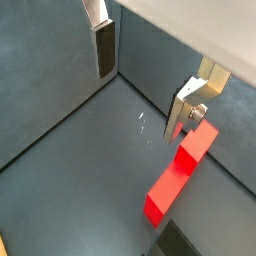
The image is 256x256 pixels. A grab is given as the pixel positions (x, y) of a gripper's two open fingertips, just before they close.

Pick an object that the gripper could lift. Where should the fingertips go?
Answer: [[159, 150], [201, 194]]

